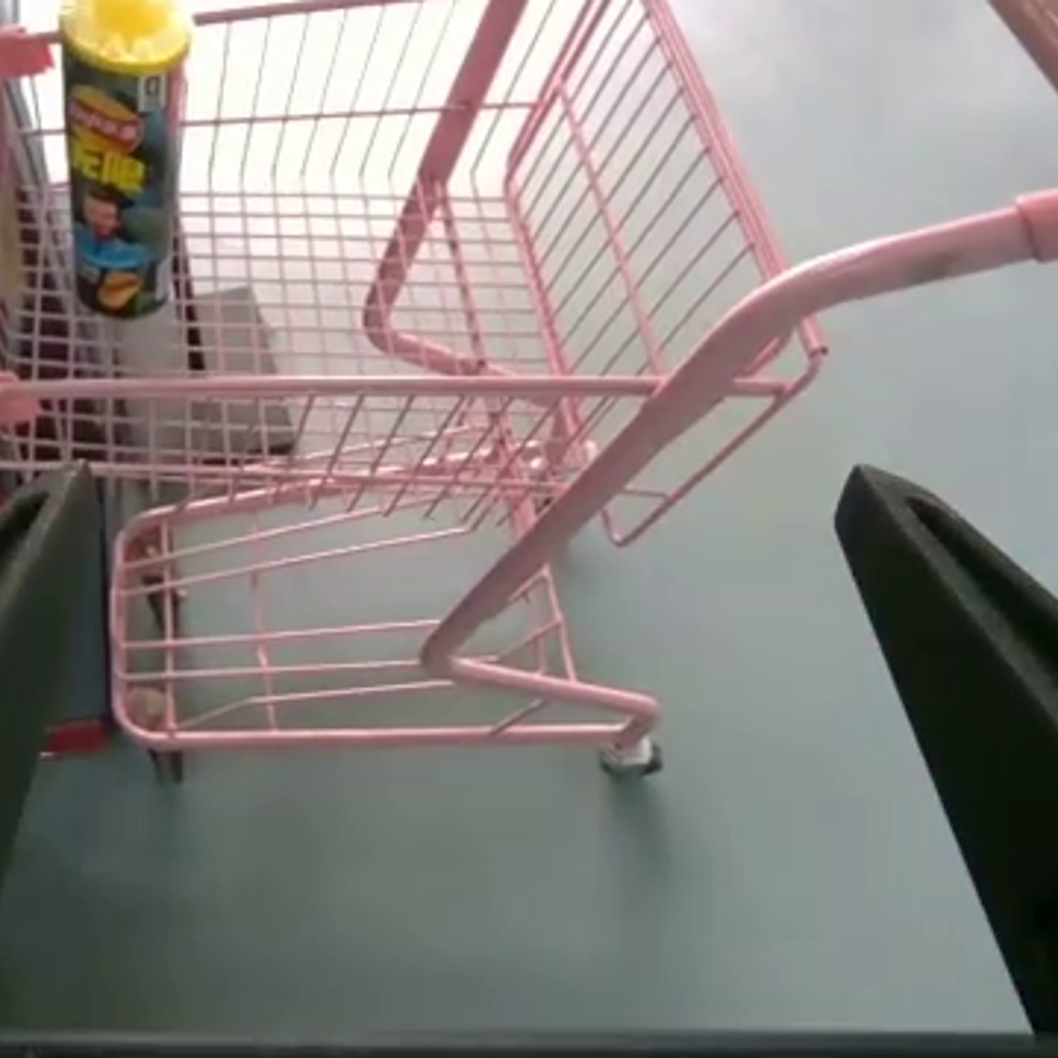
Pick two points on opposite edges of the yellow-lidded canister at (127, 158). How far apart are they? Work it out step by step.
Real span ≈ 6.2 cm
Edges: (72, 158), (177, 158)
Span in the image = 177 − 72 = 105 px
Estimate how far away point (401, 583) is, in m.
1.292
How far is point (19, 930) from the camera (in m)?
1.070
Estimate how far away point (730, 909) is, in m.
1.161
